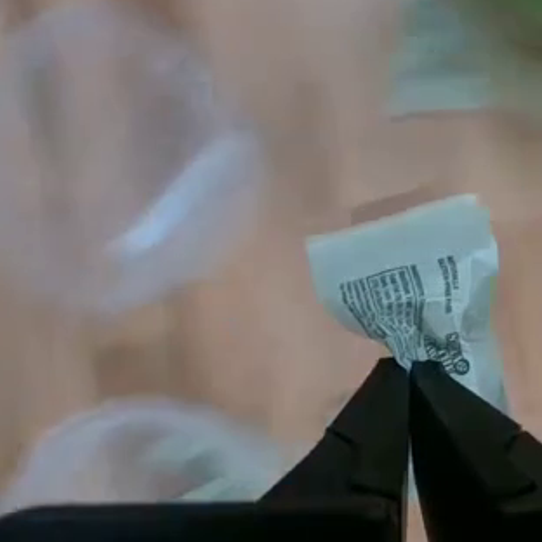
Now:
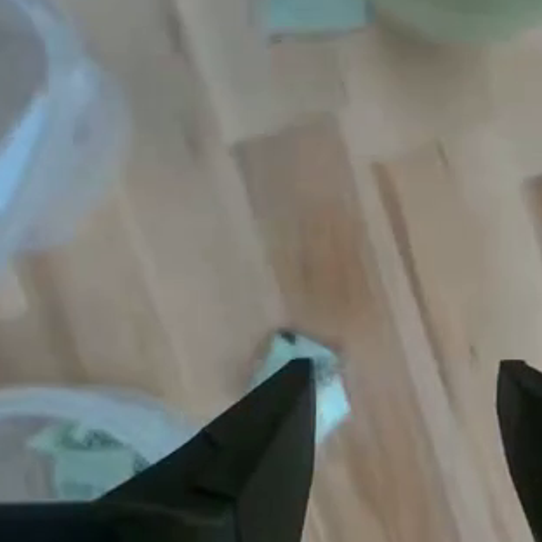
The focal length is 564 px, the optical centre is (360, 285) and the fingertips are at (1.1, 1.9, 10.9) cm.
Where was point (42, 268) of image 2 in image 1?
[183, 300]
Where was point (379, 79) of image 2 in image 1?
[497, 158]
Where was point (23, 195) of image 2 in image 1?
[176, 237]
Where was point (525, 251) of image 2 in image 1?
out of view
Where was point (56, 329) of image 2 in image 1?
[188, 355]
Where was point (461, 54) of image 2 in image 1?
out of view
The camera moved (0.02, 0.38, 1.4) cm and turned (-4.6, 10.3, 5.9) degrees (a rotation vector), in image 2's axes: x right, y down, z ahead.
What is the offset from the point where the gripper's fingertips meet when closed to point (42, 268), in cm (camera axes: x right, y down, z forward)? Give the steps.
Same point in image 1: (183, 300)
Lens distortion: small, but the point shifts too little to triangulate reliably
Estimated depth ≈ 19.3 cm
Right of the camera = (x - centre x) * depth / focal length = (42 - 360) * 19.3 / 564 = -10.9 cm
Down from the camera = (y - centre y) * depth / focal length = (268 - 285) * 19.3 / 564 = -0.6 cm
Offset = (right, down, depth) - fingertips = (-10.9, -0.6, 19.3) - (1.1, 1.9, 10.9) = (-12.0, -2.5, 8.4) cm
Is that point where the fingertips would close? no
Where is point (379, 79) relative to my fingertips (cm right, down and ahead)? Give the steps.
Same point in image 1: (497, 158)
Lens distortion: small
Without the rotation = (497, 158) rotated by (4.6, -10.3, -5.9) degrees = (379, 105)
Shift in y = 105 - 79 = 26 px
Pixels from centre = 105 - 285 = -180 px
Depth = (focal length * move down - pixels from centre * move ahead) / shift = (564 * 0.38 - (-180) * 1.4) / 26 = (214.32 - (-252)) / 26 = 466.32 / 26 = 17.9 cm
Right of the camera = (x - centre x) * depth / focal length = (379 - 360) * 17.9 / 564 = 0.6 cm
Down from the camera = (y - centre y) * depth / focal length = (79 - 285) * 17.9 / 564 = -6.5 cm
Offset = (right, down, depth) - fingertips = (0.6, -6.5, 17.9) - (1.1, 1.9, 10.9) = (-0.5, -8.4, 7.0) cm
Is that point where the fingertips would close? no
